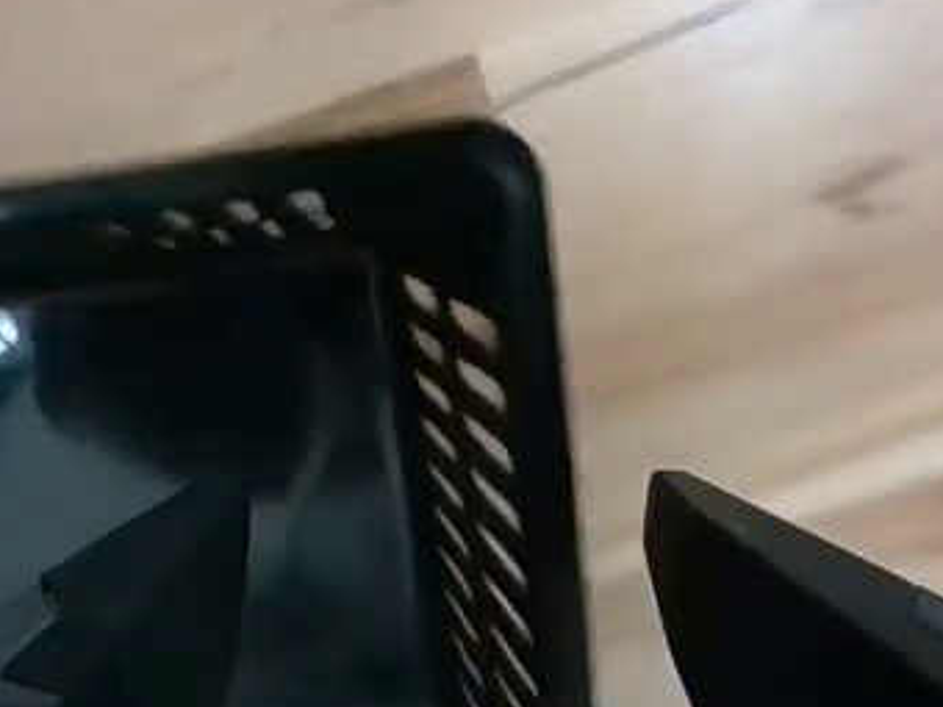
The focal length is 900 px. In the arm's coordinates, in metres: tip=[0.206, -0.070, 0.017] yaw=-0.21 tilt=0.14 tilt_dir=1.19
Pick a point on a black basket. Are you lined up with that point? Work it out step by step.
Black basket: pixel (42, 492)
Where the gripper would land: (440, 436)
Error right in the picture ~ -0.070 m
Error up in the picture ~ -0.016 m
Picture right, in the arm's axes = (cos(yaw), sin(yaw)) = (cos(-0.21), sin(-0.21)) = (0.978, -0.208)
Picture up, in the arm's axes = (-sin(yaw), cos(yaw)) = (0.208, 0.978)
Move = error right * picture right + error up * picture up = -0.070 * (0.978, -0.208) + (-0.016) * (0.208, 0.978) = (-0.072, -0.001) m
Goal = tip + move = (0.206, -0.070) + (-0.072, -0.001) = (0.134, -0.071) m
Distance to move = sqrt((-0.072)**2 + (-0.001)**2) = 0.072 m
Lined up (within 0.02 m)? 0.072 >= 0.02, so no
